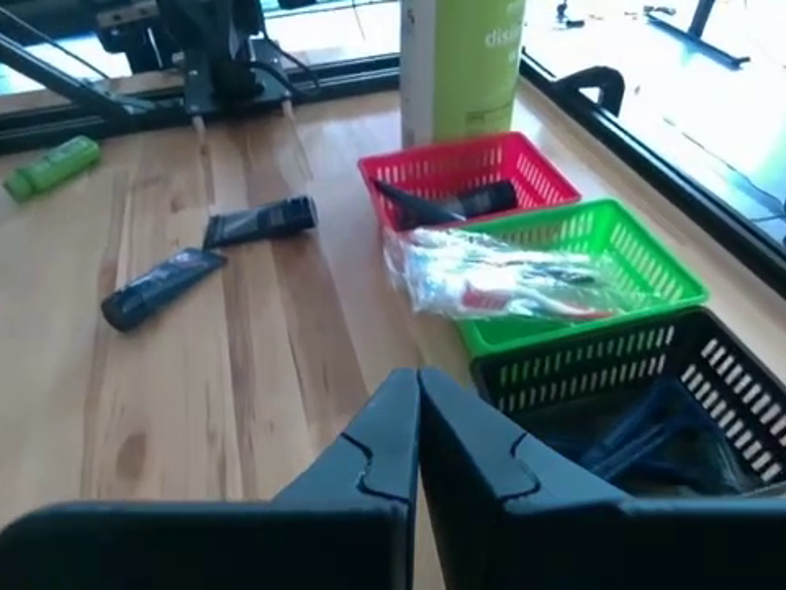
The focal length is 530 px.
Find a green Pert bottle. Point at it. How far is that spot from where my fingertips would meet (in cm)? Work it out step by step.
Where the fingertips would meet: at (424, 386), depth: about 10.9 cm
Green Pert bottle: at (69, 158), depth: about 55.4 cm
Forward = object depth - fingertip depth = 55.4 - 10.9 = 44.5 cm
Right of the fingertips: about -32.9 cm
Down from the fingertips: about -16.3 cm
Straight-line distance = sqrt(forward^2 + right^2 + down^2) = sqrt(44.5^2 + (-32.9)^2 + (-16.3)^2) = 57.7 cm
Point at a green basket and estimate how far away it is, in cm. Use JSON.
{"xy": [593, 228], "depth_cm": 40.1}
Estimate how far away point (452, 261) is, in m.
0.324
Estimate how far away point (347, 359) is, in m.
0.371
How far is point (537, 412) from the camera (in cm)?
33.0
